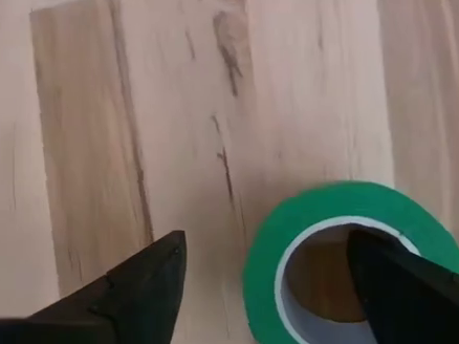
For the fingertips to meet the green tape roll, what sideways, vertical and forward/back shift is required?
right: 0.9 centimetres, then down: 1.8 centimetres, then back: 2.2 centimetres
